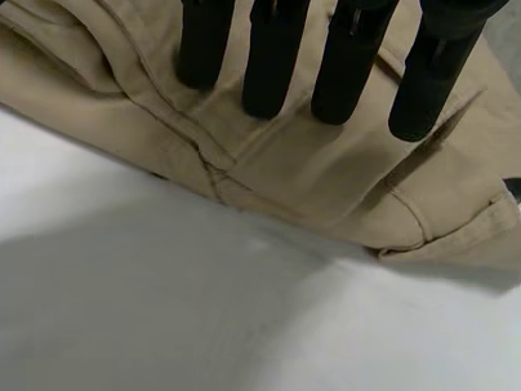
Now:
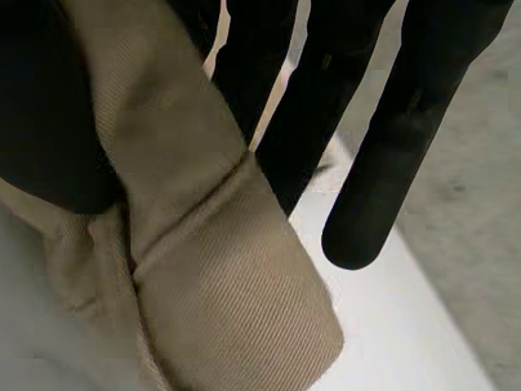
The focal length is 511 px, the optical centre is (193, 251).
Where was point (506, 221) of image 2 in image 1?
out of view
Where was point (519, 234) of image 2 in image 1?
out of view
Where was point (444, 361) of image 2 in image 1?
out of view
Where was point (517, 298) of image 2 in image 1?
out of view
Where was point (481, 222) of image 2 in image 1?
out of view
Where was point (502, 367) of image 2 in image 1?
out of view
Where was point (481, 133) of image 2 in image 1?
out of view
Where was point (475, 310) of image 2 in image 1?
out of view
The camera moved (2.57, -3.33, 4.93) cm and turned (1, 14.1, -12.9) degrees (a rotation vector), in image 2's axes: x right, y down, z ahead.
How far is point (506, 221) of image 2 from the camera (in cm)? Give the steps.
In image 1: out of view, so can't triangulate
Depth by eye ~ 52.2 cm
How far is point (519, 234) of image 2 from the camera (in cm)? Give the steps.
In image 1: out of view, so can't triangulate
Depth by eye ~ 51.6 cm
